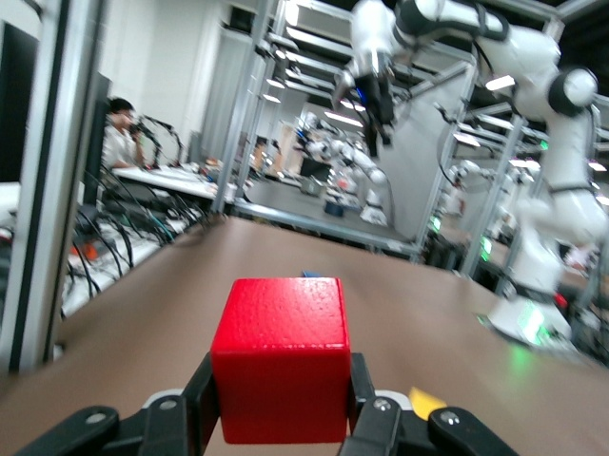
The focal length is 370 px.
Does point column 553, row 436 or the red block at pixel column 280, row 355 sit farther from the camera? Point column 553, row 436 is farther.
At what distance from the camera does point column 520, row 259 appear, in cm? Its depth is about 102.3 cm.
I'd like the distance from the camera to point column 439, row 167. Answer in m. It's roughly 2.372 m from the lens.
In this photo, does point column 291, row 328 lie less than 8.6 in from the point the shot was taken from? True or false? true
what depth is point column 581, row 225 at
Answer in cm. Looks like 89.2 cm.
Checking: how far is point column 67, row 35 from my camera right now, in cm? About 33.9 cm.
